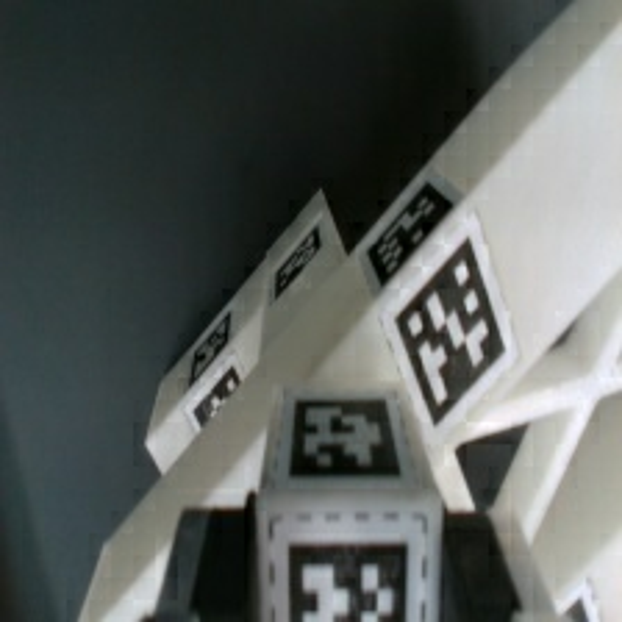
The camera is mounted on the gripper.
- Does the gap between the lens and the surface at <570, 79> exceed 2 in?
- yes
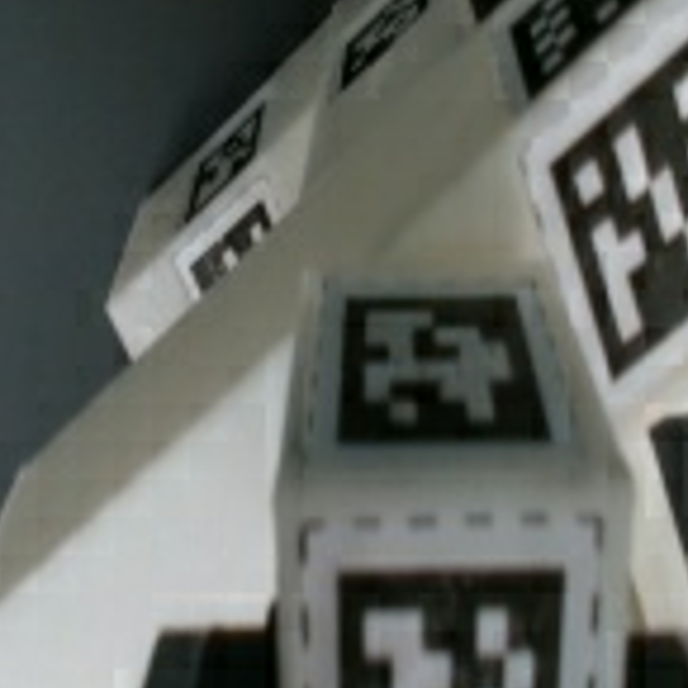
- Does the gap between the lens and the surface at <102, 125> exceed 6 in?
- yes
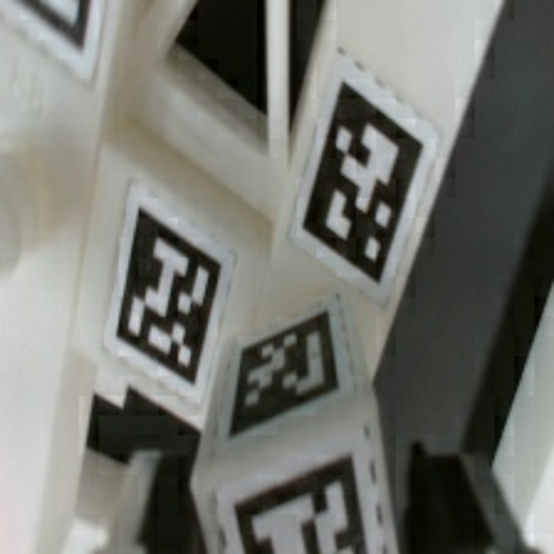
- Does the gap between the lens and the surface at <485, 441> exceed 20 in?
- no
